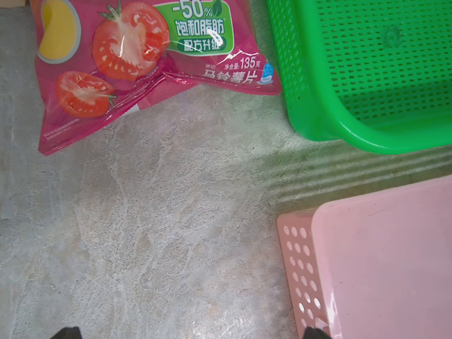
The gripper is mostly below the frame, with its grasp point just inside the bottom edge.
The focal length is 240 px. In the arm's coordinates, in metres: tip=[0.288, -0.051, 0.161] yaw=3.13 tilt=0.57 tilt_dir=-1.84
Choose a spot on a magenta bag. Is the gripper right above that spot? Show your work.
Magenta bag: at (134, 38)
Spot straight below the gripper: (170, 265)
Error right in the picture ≈ -0.031 m
Error up in the picture ≈ 0.157 m
Picture right, in the arm's axes = (cos(yaw), sin(yaw)) = (cos(3.13), sin(3.13)) = (-1.000, 0.012)
Picture up, in the arm's axes = (-sin(yaw), cos(yaw)) = (-0.012, -1.000)
Move = error right · picture right + error up · picture up = -0.031 · (-1.000, 0.012) + 0.157 · (-0.012, -1.000) = (0.029, -0.157) m
Goal = tip + move = (0.288, -0.051) + (0.029, -0.157) = (0.317, -0.208) m
Distance to move = √(0.029² + (-0.157)²) = 0.160 m
Lined up (within 0.02 m)? 0.160 ≥ 0.02, so no
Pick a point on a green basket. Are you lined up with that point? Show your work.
Green basket: at (412, 59)
Spot straight below the gripper: (170, 265)
Error right in the picture ≈ 0.299 m
Error up in the picture ≈ 0.231 m
Picture right, in the arm's axes = (cos(yaw), sin(yaw)) = (cos(3.13), sin(3.13)) = (-1.000, 0.012)
Picture up, in the arm's axes = (-sin(yaw), cos(yaw)) = (-0.012, -1.000)
Move = error right · picture right + error up · picture up = 0.299 · (-1.000, 0.012) + 0.231 · (-0.012, -1.000) = (-0.302, -0.227) m
Goal = tip + move = (0.288, -0.051) + (-0.302, -0.227) = (-0.014, -0.278) m
Distance to move = √((-0.302)² + (-0.227)²) = 0.378 m
Lined up (within 0.02 m)? 0.378 ≥ 0.02, so no
